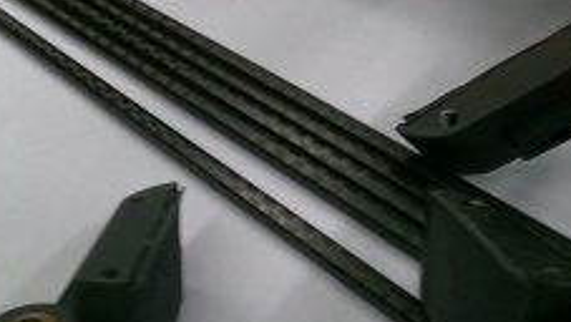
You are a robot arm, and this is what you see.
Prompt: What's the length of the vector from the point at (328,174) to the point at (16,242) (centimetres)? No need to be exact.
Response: Just about 7 cm.

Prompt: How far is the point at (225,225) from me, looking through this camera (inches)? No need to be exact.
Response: That's 4 in.

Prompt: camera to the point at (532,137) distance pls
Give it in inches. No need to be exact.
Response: Around 4 in.

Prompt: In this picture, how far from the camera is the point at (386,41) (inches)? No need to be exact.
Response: 6 in or so.

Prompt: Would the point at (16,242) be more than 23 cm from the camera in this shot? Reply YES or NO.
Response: NO

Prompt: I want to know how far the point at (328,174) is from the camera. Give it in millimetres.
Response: Somewhere near 120 mm.

